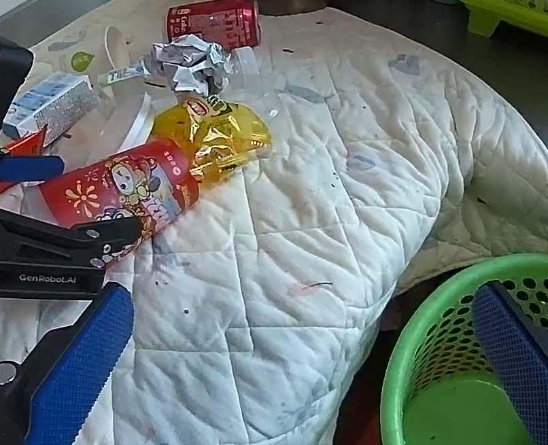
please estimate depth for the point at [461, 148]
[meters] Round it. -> Around 0.34 meters.
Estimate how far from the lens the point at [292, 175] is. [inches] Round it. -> The depth is 13 inches.
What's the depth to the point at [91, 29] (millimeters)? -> Approximately 519 millimeters.
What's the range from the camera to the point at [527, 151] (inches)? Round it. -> 13 inches from the camera.
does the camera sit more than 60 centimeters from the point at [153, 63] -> No
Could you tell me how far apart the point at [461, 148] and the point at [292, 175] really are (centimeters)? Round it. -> ~15 centimeters
